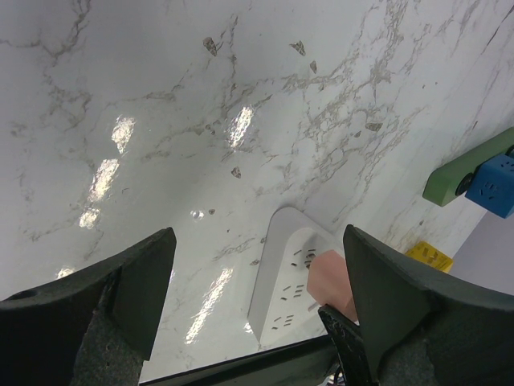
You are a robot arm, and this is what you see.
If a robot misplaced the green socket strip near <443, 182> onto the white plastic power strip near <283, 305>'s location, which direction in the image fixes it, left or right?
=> Right.
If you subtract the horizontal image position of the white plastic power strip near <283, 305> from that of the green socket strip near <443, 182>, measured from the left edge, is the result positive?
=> Yes.
